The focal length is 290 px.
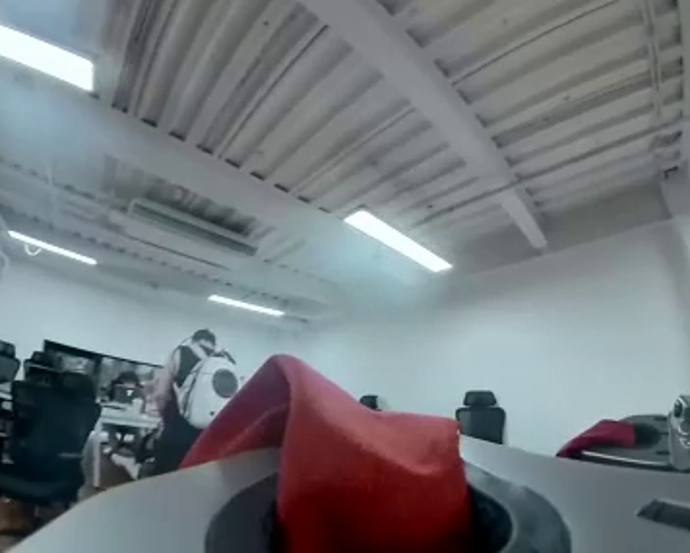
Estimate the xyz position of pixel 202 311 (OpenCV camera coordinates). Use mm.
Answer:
(-2273, 553, 4512)

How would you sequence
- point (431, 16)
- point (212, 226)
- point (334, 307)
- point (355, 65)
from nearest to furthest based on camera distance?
point (431, 16), point (355, 65), point (212, 226), point (334, 307)

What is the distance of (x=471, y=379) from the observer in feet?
9.592

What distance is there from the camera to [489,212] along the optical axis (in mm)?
2631

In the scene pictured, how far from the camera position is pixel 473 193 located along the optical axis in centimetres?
239.1

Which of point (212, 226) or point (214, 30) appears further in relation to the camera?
point (212, 226)

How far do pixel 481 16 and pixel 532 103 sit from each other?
0.683 meters

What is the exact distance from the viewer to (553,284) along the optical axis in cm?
247.9

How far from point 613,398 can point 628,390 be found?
154mm

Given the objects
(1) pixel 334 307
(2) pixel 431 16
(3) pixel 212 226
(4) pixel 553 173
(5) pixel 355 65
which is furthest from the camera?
(1) pixel 334 307

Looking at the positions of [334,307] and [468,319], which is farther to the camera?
[334,307]

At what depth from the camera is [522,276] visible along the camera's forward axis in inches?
108.34

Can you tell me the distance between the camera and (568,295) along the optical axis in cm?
234.3

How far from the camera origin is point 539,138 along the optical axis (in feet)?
5.602

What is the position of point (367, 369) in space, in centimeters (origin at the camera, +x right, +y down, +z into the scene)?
(30.4, 134.5, 411.2)

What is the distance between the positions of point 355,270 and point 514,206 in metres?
2.571

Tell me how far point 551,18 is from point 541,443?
10.802 feet

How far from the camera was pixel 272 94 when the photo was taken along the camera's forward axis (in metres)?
1.667

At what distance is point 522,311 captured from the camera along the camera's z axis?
2.674 metres

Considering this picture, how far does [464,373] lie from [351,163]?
2483mm

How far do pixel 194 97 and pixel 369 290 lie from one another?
3.408 m

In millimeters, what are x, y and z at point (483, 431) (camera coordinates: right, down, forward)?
(1336, 1560, 2505)
